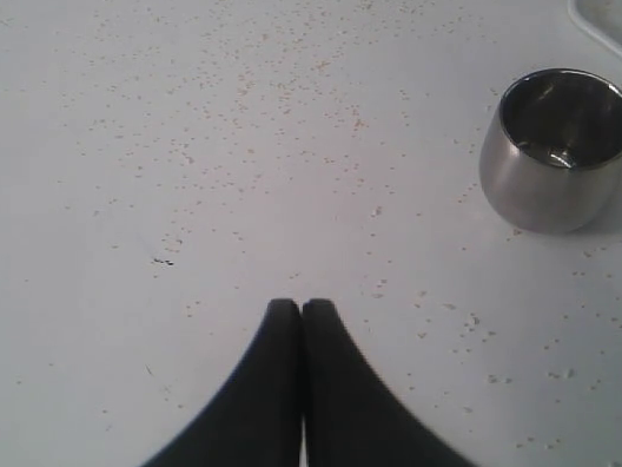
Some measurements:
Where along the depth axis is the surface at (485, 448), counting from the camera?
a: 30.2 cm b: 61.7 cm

a

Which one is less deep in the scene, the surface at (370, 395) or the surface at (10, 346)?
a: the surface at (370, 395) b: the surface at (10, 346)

a

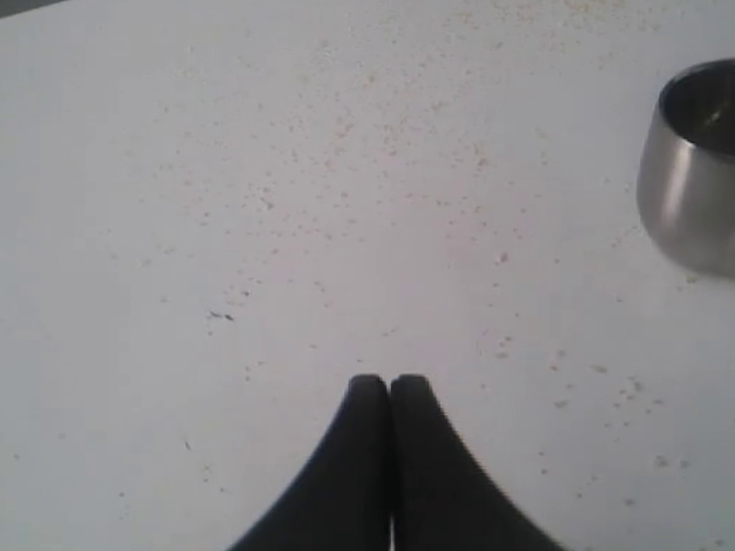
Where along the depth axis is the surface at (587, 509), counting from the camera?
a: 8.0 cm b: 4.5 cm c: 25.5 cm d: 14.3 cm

c

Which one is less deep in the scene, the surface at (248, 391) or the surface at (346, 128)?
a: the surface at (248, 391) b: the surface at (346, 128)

a

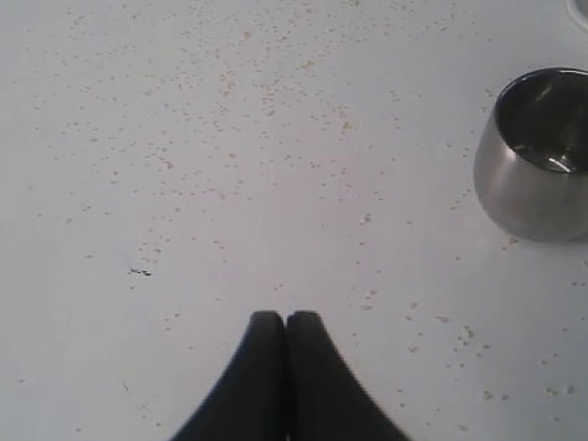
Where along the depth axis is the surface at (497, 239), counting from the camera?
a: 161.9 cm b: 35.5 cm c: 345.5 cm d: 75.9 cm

b

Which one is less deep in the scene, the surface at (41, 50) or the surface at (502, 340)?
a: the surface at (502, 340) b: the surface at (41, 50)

a

